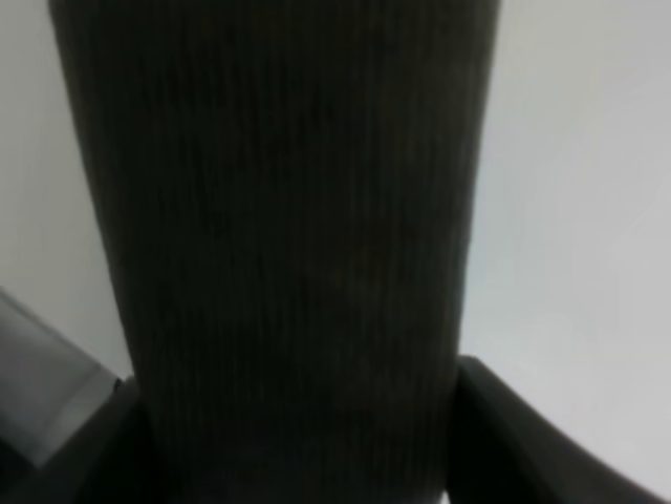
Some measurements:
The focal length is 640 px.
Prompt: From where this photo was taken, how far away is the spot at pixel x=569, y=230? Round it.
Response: In camera coordinates, the spot at pixel x=569, y=230 has a depth of 10 in.

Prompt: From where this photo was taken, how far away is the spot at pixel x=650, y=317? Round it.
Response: In camera coordinates, the spot at pixel x=650, y=317 has a depth of 11 in.

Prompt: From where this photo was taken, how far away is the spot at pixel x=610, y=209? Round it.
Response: In camera coordinates, the spot at pixel x=610, y=209 has a depth of 10 in.

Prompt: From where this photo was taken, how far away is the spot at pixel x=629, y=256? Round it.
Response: In camera coordinates, the spot at pixel x=629, y=256 has a depth of 10 in.

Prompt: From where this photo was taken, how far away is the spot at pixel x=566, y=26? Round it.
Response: In camera coordinates, the spot at pixel x=566, y=26 has a depth of 10 in.

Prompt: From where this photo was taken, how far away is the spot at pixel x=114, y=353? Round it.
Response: In camera coordinates, the spot at pixel x=114, y=353 has a depth of 12 in.

